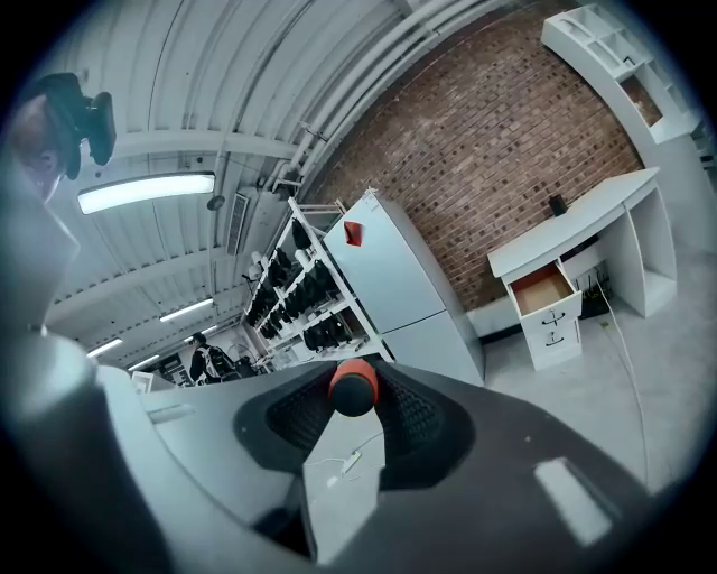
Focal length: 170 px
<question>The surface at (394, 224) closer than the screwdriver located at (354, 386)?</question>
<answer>No.</answer>
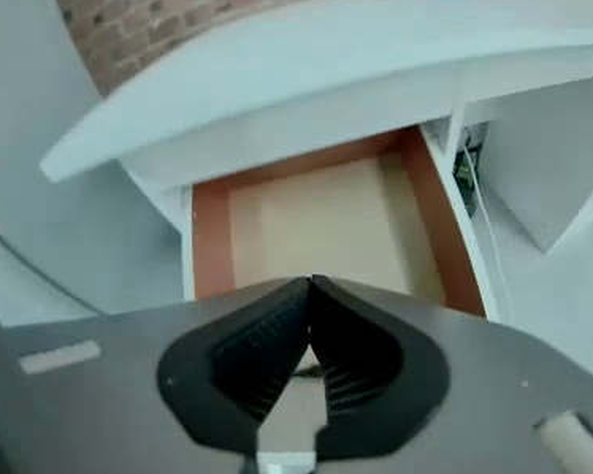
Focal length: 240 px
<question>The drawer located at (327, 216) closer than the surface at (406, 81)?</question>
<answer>No.</answer>
